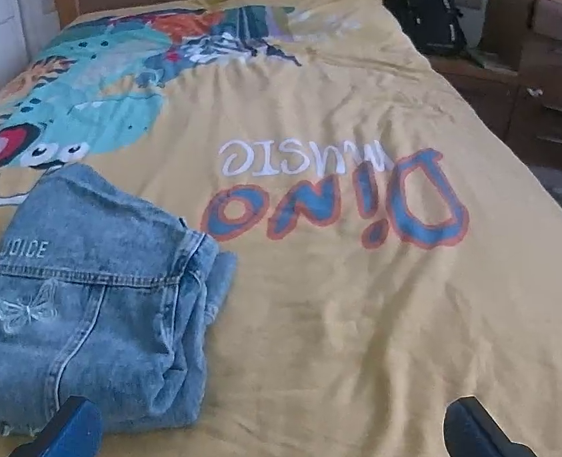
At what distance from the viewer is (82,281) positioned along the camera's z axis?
35.7cm

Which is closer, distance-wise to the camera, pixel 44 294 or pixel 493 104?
pixel 44 294

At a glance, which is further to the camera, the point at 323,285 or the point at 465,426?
the point at 323,285

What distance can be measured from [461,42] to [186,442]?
1.730m

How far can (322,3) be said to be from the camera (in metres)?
1.369

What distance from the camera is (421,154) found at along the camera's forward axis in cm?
65.1

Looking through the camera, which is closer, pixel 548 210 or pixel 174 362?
pixel 174 362

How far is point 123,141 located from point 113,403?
0.548m

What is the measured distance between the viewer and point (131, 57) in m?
1.161

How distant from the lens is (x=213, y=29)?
1.313 m

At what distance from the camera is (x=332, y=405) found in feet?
1.041

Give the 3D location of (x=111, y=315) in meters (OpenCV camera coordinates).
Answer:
(-0.151, 0.075, 0.341)

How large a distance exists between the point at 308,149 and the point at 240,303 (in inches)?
13.20

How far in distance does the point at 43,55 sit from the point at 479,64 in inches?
67.57

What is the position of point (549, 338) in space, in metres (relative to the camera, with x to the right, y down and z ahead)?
(0.286, 0.108, 0.359)

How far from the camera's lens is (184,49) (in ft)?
3.908

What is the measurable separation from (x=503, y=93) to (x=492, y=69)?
0.368 feet

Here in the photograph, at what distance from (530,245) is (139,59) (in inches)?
44.97

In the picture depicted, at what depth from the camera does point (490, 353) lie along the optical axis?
1.138ft

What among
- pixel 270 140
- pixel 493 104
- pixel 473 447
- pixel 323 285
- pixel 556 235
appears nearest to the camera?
pixel 473 447

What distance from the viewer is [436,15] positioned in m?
1.430

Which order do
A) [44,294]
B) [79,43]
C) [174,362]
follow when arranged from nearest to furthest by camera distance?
[174,362] → [44,294] → [79,43]

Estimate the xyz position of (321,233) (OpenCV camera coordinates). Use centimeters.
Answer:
(4.7, 0.6, 48.7)
